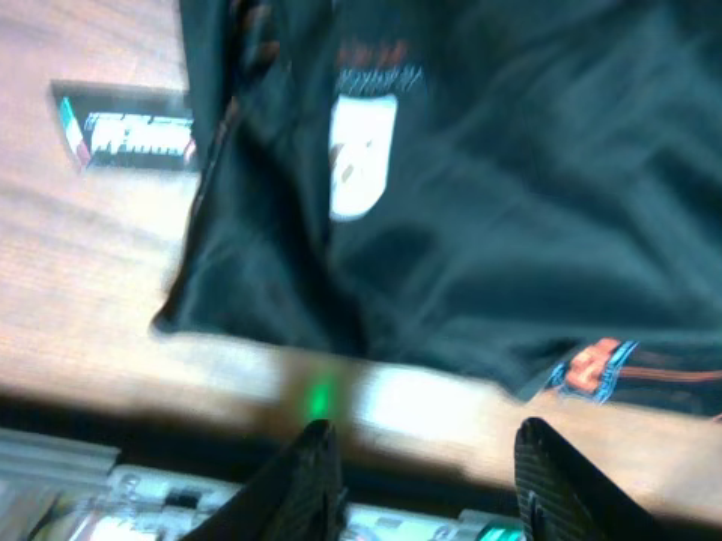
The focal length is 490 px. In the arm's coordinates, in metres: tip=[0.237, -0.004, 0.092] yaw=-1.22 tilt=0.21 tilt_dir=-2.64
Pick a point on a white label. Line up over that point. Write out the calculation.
White label: pixel (361, 114)
Spot straight below the gripper: (418, 188)
Gap right in the picture ≈ -0.019 m
Gap up in the picture ≈ 0.027 m
Picture right, in the arm's axes = (cos(yaw), sin(yaw)) = (cos(-1.22), sin(-1.22)) = (0.344, -0.939)
Picture up, in the arm's axes = (-sin(yaw), cos(yaw)) = (0.939, 0.344)
Move = gap right · picture right + gap up · picture up = -0.019 · (0.344, -0.939) + 0.027 · (0.939, 0.344) = (0.019, 0.027) m
Target = tip + move = (0.237, -0.004) + (0.019, 0.027) = (0.256, 0.023) m
Length of the move = √(0.019² + 0.027²) = 0.033 m
Already lined up (within 0.02 m)? 0.033 ≥ 0.02, so no
